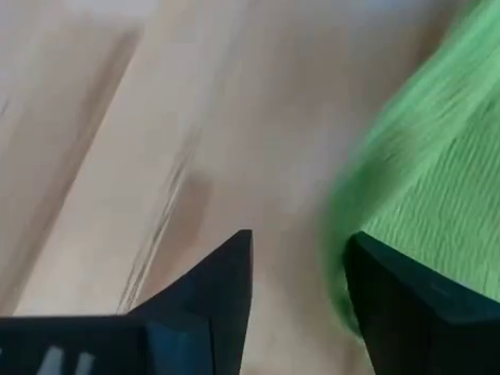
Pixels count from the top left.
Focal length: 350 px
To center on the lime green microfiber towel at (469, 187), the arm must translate right.
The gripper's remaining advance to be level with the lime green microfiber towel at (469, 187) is 2.9 cm.
